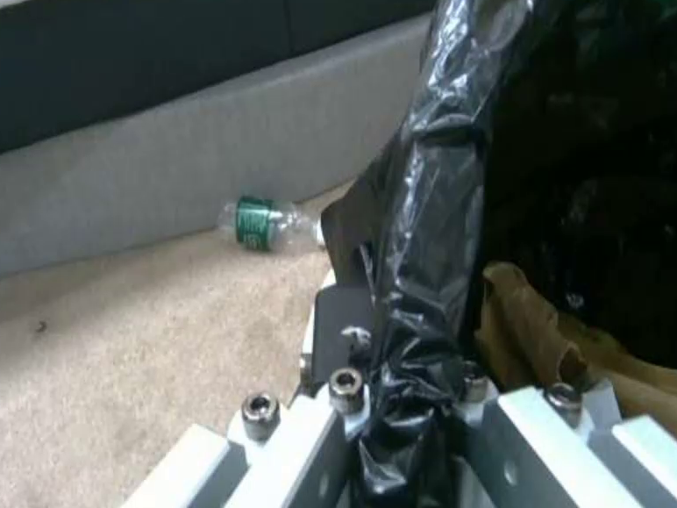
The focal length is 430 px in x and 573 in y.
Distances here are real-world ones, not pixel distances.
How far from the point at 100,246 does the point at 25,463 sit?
295 millimetres

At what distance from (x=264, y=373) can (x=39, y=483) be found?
9.71 inches

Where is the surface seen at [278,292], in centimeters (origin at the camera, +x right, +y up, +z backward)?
(-8.1, -3.9, -56.9)

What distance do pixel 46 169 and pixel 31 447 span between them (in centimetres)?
29.2

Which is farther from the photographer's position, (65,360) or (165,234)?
(165,234)

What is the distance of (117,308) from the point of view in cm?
57.9

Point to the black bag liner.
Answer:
[429, 236]

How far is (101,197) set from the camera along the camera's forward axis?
2.088ft

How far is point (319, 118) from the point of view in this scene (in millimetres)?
696

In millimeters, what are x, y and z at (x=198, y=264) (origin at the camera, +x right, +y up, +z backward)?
(-206, -12, -622)

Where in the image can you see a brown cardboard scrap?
[570,359]

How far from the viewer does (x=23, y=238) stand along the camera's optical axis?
635mm

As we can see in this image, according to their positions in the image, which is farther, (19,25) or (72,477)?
(19,25)

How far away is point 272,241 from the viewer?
24.94 inches

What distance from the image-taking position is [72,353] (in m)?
0.537

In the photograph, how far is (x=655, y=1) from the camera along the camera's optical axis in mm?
137

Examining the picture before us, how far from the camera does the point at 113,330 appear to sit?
0.553 m

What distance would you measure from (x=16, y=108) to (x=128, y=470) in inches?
14.63

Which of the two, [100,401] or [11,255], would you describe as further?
[11,255]
